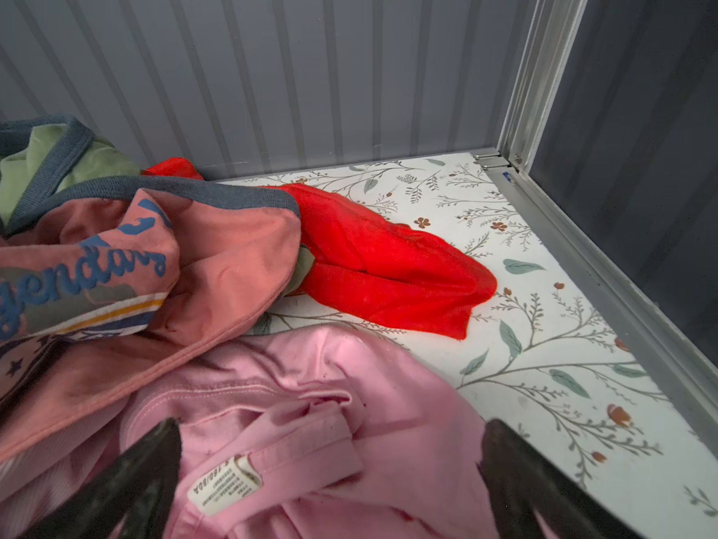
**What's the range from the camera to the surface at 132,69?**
approximately 34.8 cm

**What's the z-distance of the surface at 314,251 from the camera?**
approximately 25.8 cm

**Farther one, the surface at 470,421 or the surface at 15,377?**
the surface at 470,421

